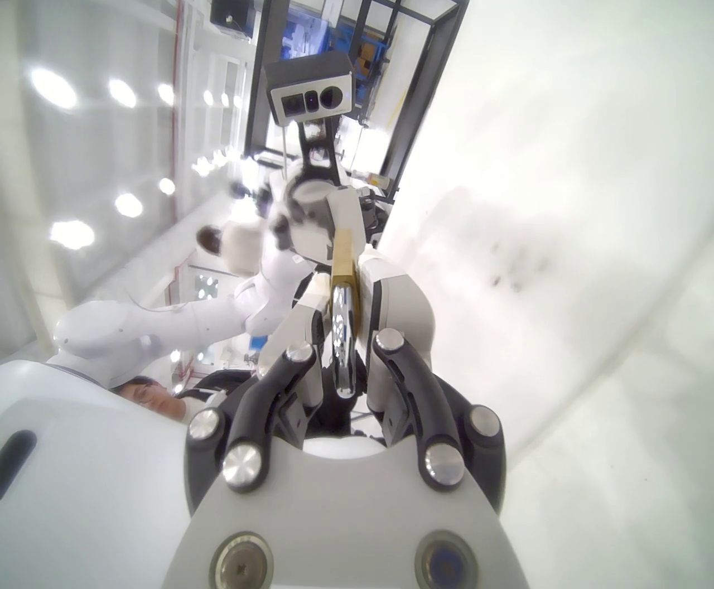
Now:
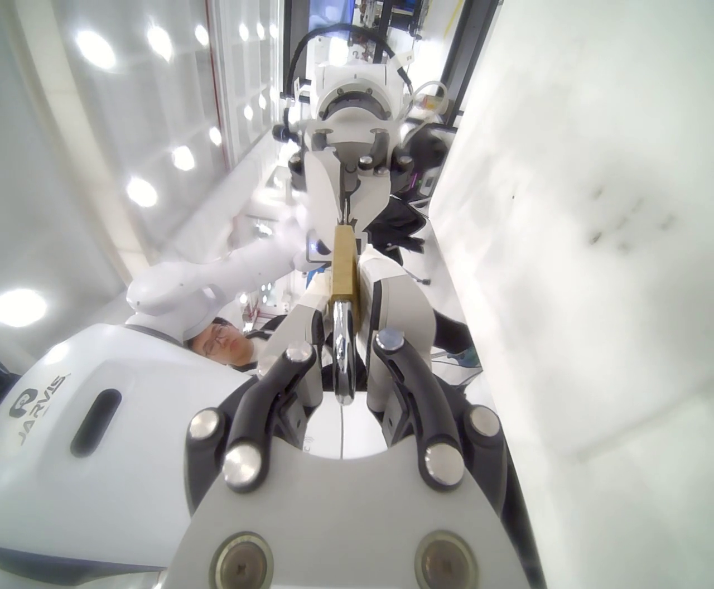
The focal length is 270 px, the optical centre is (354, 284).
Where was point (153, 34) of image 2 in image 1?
[115, 85]
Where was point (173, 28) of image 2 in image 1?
[137, 82]
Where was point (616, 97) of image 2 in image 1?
[504, 181]
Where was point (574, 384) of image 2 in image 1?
[492, 401]
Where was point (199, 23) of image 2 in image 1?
[165, 82]
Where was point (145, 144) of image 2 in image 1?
[88, 185]
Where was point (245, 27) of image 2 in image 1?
[210, 94]
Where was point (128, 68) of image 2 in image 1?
[85, 111]
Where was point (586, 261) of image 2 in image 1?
[491, 299]
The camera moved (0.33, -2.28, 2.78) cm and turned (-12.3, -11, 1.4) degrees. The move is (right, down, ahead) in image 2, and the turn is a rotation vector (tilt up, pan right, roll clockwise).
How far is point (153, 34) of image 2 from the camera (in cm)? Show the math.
Match in image 1: (115, 85)
Lens distortion: too large to triangulate
Depth by eye ~ 297.2 cm
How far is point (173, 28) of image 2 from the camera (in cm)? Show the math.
Match in image 1: (137, 82)
Lens distortion: too large to triangulate
Depth by eye ~ 319.2 cm
